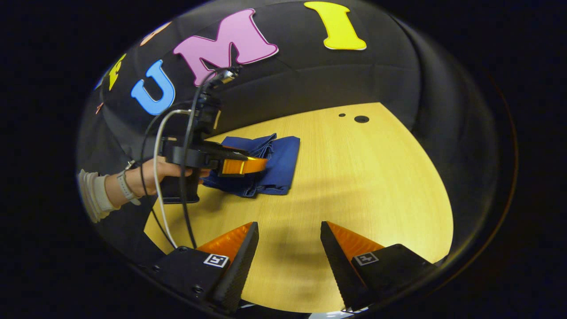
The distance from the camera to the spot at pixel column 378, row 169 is 0.269 m.
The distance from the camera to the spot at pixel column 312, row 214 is 0.256 m.
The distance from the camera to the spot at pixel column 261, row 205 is 0.310 m.
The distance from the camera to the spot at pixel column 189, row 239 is 0.283 m.
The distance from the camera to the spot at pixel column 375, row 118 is 0.396 m.
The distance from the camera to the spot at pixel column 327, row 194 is 0.276 m.
